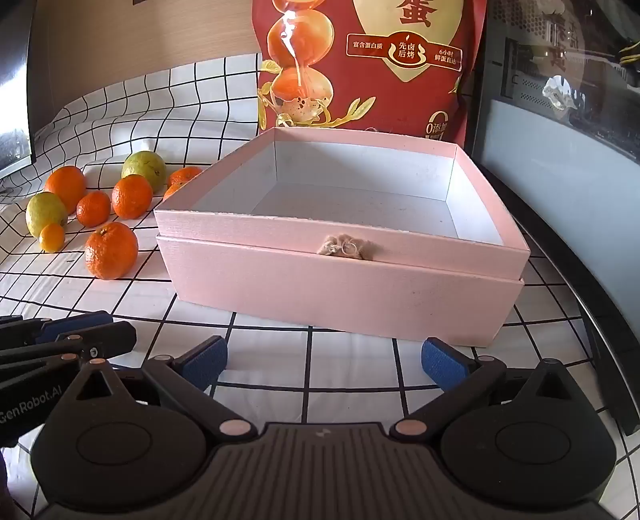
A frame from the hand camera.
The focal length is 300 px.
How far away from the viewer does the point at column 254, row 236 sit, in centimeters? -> 14 centimeters
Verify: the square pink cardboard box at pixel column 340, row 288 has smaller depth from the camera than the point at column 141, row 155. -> Yes
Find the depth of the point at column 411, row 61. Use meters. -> 0.23 meters
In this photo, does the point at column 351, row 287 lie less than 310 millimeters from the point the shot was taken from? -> Yes
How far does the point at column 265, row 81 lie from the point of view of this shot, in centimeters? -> 31 centimeters
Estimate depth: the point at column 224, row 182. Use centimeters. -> 21 centimeters
